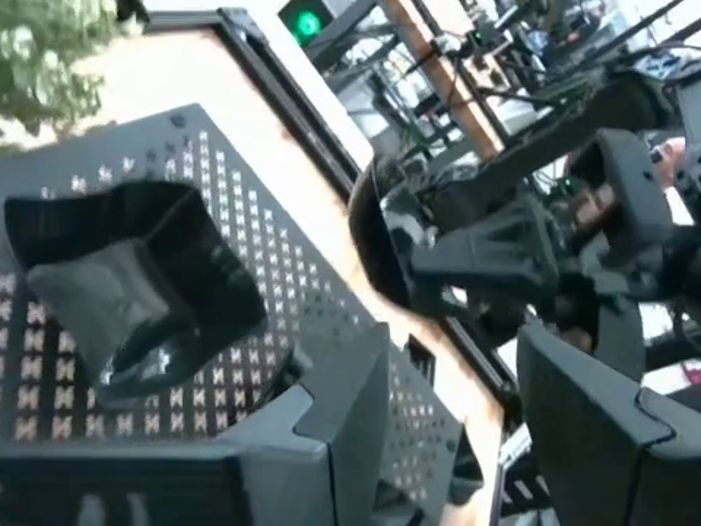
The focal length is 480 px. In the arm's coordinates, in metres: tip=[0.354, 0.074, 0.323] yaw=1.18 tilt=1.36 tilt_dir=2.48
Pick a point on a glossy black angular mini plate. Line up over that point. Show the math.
Glossy black angular mini plate: pixel (139, 276)
Spot straight below the gripper: below the image
Offset right in the image: about -0.045 m
Offset up in the image: about 0.098 m
Image right, in the arm's axes = (cos(yaw), sin(yaw)) = (cos(1.18), sin(1.18)) = (0.381, 0.925)
Image up, in the arm's axes = (-sin(yaw), cos(yaw)) = (-0.925, 0.381)
Move = offset right * image right + offset up * image up = -0.045 * (0.381, 0.925) + 0.098 * (-0.925, 0.381) = (-0.108, -0.004) m
Goal = tip + move = (0.354, 0.074) + (-0.108, -0.004) = (0.246, 0.070) m
Length of the move = sqrt((-0.108)^2 + (-0.004)^2) = 0.108 m
Lined up before moving (within 0.02 m)? 0.108 >= 0.02, so no
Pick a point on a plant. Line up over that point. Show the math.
Plant: pixel (22, 41)
Spot straight below the gripper: below the image
Offset right in the image: about -0.139 m
Offset up in the image: about 0.141 m
Image right, in the arm's axes = (cos(yaw), sin(yaw)) = (cos(1.18), sin(1.18)) = (0.381, 0.925)
Image up, in the arm's axes = (-sin(yaw), cos(yaw)) = (-0.925, 0.381)
Move = offset right * image right + offset up * image up = -0.139 * (0.381, 0.925) + 0.141 * (-0.925, 0.381) = (-0.183, -0.075) m
Goal = tip + move = (0.354, 0.074) + (-0.183, -0.075) = (0.171, -0.001) m
Length of the move = sqrt((-0.183)^2 + (-0.075)^2) = 0.198 m
Lined up before moving (within 0.02 m)? 0.198 >= 0.02, so no
